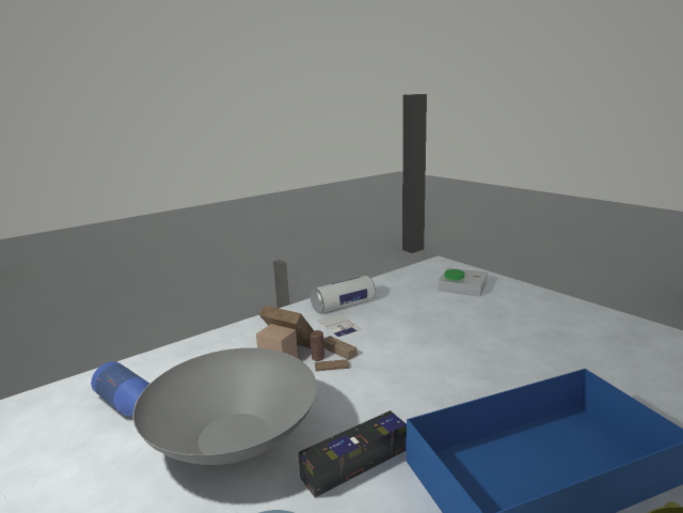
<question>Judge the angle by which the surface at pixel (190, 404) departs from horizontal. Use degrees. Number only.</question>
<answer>40</answer>
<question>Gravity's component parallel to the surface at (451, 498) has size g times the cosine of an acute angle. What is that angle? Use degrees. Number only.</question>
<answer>0</answer>
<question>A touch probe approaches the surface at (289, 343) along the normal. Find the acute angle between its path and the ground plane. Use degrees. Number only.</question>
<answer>1</answer>
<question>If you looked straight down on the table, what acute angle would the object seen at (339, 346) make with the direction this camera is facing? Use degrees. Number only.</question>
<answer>45</answer>
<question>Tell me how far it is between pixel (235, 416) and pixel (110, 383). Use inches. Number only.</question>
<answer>7.4</answer>
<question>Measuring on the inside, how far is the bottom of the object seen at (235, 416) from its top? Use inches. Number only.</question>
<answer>2.6</answer>
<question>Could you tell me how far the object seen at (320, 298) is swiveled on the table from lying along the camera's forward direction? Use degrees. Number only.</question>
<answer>61</answer>
